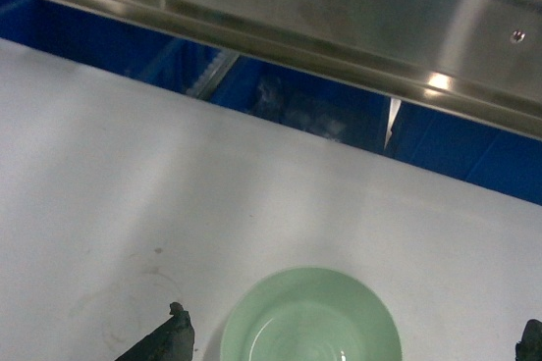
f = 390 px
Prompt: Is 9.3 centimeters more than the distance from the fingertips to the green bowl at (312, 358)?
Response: No

